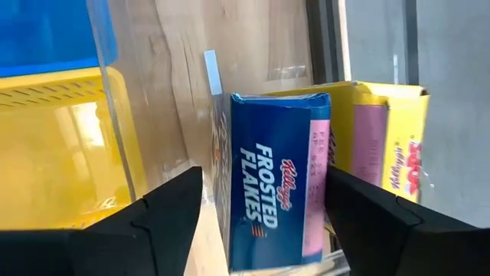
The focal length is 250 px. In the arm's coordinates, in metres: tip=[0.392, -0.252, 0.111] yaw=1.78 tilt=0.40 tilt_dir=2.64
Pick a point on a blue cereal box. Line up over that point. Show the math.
Blue cereal box: at (276, 184)
Spot straight below the gripper: (267, 180)
Offset right in the image ~ -0.002 m
Offset up in the image ~ 0.002 m
Image right, in the arm's axes = (cos(yaw), sin(yaw)) = (cos(1.78), sin(1.78)) = (-0.208, 0.978)
Image up, in the arm's axes = (-sin(yaw), cos(yaw)) = (-0.978, -0.208)
Move = offset right * image right + offset up * image up = -0.002 * (-0.208, 0.978) + 0.002 * (-0.978, -0.208) = (-0.002, -0.002) m
New position = tip + move = (0.392, -0.252) + (-0.002, -0.002) = (0.390, -0.254) m
Length of the move = sqrt((-0.002)**2 + (-0.002)**2) = 0.003 m
Lined up to begin with (within 0.02 m)? 0.003 < 0.02, so yes
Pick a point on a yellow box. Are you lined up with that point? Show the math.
Yellow box: at (383, 146)
Spot straight below the gripper: (267, 180)
Offset right in the image ~ 0.046 m
Offset up in the image ~ 0.016 m
Image right, in the arm's axes = (cos(yaw), sin(yaw)) = (cos(1.78), sin(1.78)) = (-0.208, 0.978)
Image up, in the arm's axes = (-sin(yaw), cos(yaw)) = (-0.978, -0.208)
Move = offset right * image right + offset up * image up = 0.046 * (-0.208, 0.978) + 0.016 * (-0.978, -0.208) = (-0.025, 0.042) m
New position = tip + move = (0.392, -0.252) + (-0.025, 0.042) = (0.367, -0.210) m
Length of the move = sqrt((-0.025)**2 + 0.042**2) = 0.049 m
Lined up (within 0.02 m)? 0.049 >= 0.02, so no
